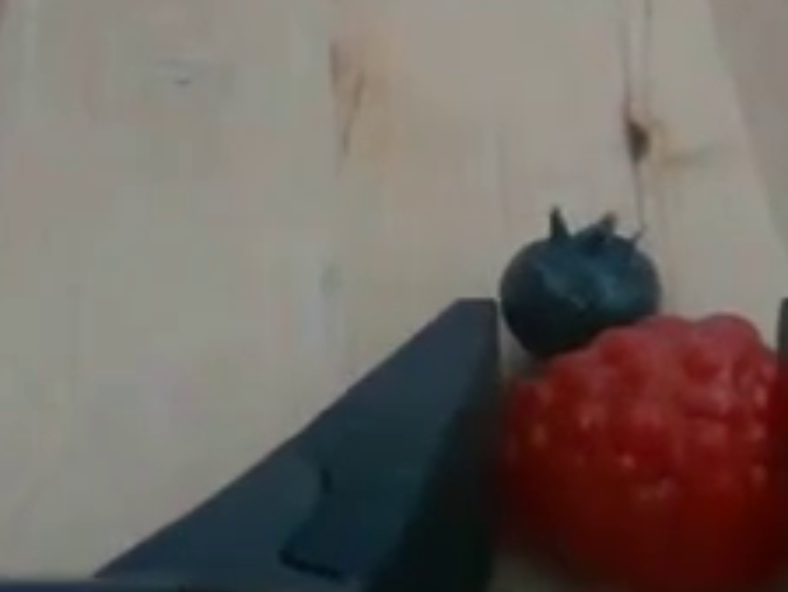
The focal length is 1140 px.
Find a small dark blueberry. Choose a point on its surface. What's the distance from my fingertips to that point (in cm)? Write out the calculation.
Where the fingertips would meet: at (655, 352), depth ≈ 11.0 cm
Small dark blueberry: at (572, 281), depth ≈ 10.1 cm
Forward = object depth − fingertip depth = 10.1 − 11.0 = -0.9 cm
Right of the fingertips ≈ -0.8 cm
Down from the fingertips ≈ -0.8 cm
Total distance = √(forward² + right² + down²) = √((-0.9)² + (-0.8)² + (-0.8)²) = 1.4 cm
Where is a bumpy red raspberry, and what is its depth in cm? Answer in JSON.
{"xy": [646, 457], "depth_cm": 8.8}
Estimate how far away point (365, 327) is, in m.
0.11
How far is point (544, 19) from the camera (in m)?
0.13
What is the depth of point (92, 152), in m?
0.12
